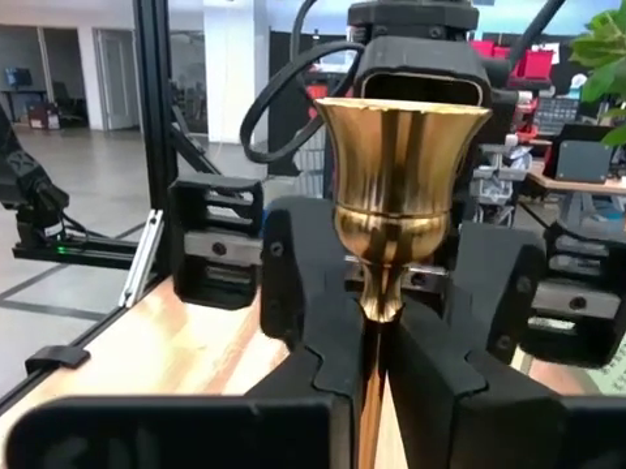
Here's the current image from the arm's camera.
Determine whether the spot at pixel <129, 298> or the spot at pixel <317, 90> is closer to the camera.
The spot at pixel <129, 298>.
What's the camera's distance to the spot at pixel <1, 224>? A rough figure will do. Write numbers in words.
Three hundred thirty-eight centimetres.
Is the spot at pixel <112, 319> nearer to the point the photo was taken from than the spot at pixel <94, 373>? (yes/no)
No.
